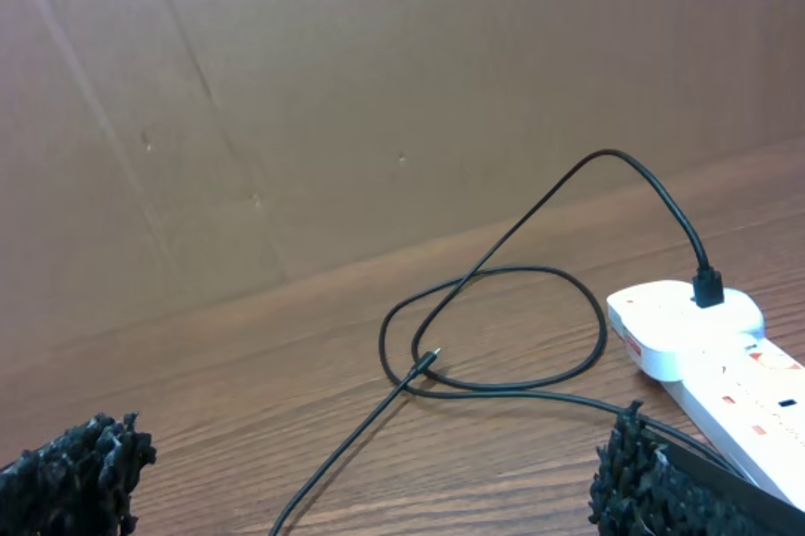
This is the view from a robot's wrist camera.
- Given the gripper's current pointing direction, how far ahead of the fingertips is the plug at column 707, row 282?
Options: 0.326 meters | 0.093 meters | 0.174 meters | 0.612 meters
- 0.174 meters
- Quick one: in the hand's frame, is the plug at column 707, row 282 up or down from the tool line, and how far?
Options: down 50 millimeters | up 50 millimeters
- down 50 millimeters
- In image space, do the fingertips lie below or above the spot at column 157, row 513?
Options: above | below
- above
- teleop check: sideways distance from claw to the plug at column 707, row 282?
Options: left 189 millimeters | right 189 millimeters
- right 189 millimeters
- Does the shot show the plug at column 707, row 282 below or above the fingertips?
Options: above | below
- above
